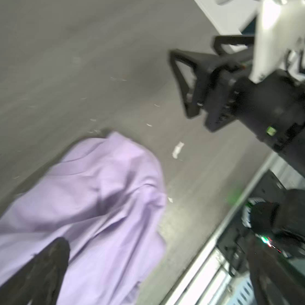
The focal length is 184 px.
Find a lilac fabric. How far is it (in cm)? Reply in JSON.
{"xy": [90, 203], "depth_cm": 26.8}
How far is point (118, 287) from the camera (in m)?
0.234
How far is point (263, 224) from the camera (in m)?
0.316
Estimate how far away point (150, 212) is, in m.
0.264
